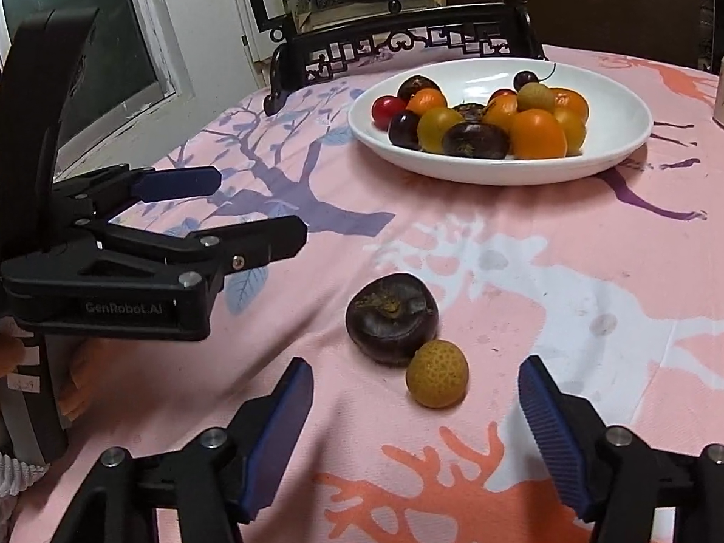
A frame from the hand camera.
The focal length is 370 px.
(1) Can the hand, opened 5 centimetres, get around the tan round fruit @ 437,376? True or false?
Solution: True
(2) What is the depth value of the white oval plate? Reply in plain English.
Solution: Its depth is about 26.2 centimetres.
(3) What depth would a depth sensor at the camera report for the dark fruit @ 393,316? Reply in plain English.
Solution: 15.3 centimetres from the camera.
